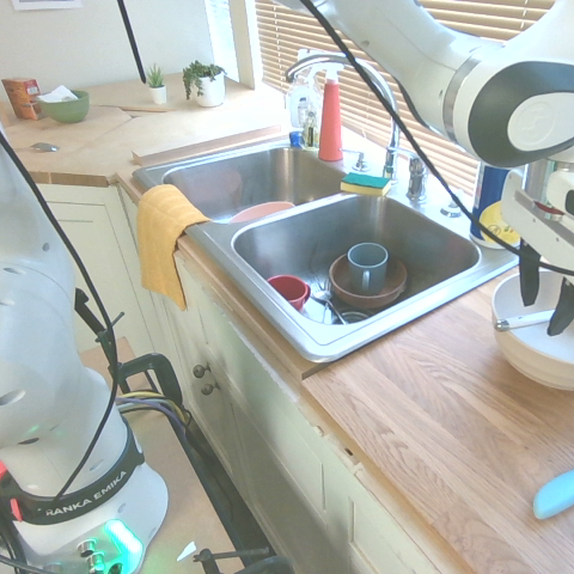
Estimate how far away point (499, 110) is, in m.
0.364
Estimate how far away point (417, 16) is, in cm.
42.3
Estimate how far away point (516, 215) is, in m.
0.564
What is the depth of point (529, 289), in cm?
59.9
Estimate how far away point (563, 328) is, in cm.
54.0
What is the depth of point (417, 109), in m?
0.472
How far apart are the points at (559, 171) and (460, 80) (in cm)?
13.0
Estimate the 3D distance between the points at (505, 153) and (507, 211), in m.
0.208
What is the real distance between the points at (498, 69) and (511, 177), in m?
0.214
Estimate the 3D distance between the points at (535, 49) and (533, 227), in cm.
21.5
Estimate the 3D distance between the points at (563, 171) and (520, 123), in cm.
9.4
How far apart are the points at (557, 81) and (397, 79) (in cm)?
16.1
